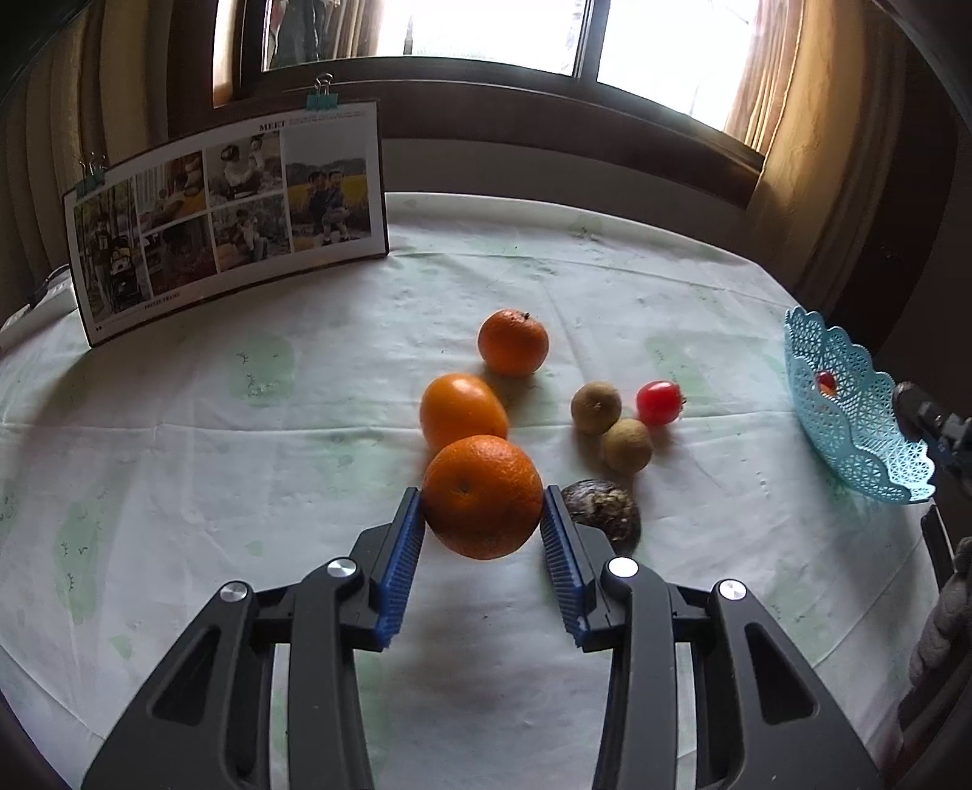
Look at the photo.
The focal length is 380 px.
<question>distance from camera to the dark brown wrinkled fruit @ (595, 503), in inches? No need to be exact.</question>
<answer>roughly 5 inches</answer>
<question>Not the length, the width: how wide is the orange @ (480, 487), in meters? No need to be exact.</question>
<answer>roughly 0.04 meters</answer>
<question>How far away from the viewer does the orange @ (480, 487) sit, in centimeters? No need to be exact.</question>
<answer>roughly 10 centimeters</answer>
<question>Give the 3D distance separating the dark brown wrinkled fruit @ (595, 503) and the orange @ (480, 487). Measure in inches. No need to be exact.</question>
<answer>roughly 2 inches</answer>
